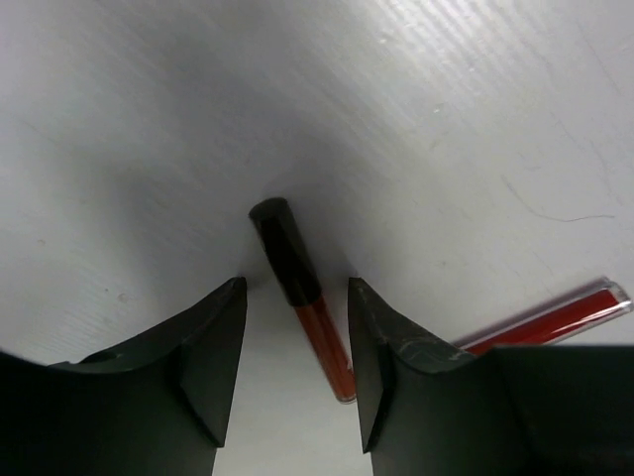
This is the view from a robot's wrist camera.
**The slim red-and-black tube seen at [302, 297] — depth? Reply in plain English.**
It's roughly 5.5 in from the lens.

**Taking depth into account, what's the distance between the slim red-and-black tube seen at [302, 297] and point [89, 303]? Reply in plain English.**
Approximately 3.4 in.

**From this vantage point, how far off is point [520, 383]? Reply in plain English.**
It's 1.3 in away.

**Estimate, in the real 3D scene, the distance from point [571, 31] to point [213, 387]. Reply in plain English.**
About 5.3 in apart.

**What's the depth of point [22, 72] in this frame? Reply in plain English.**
Somewhere near 4.2 in.

